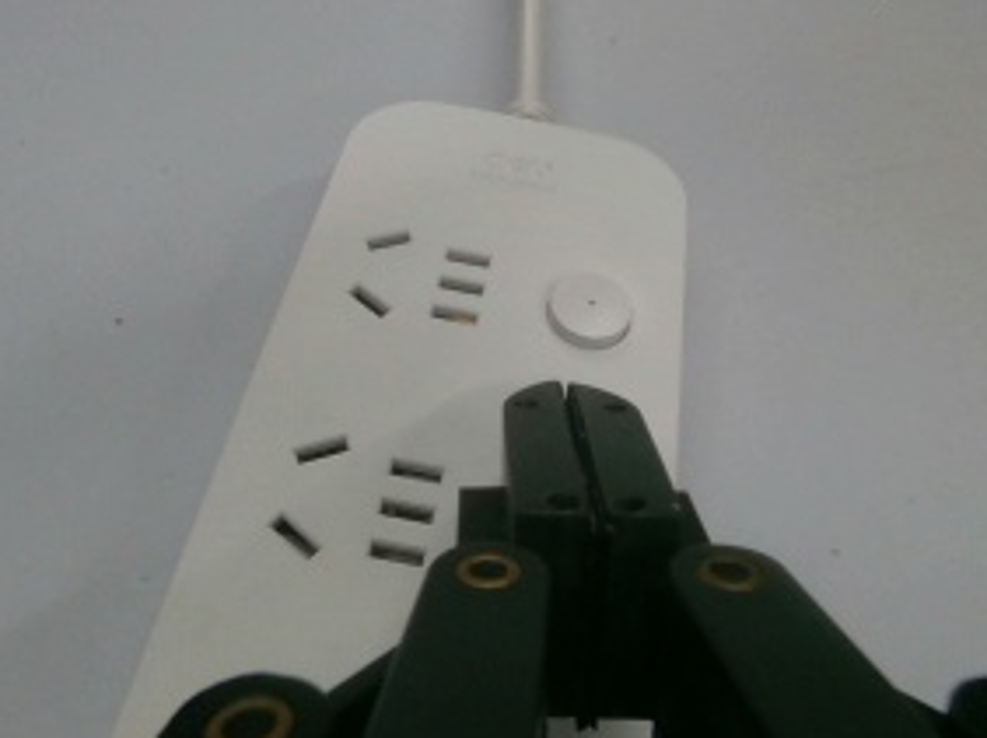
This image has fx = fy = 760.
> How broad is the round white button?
approximately 1.5 cm
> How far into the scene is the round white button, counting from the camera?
approximately 13.0 cm
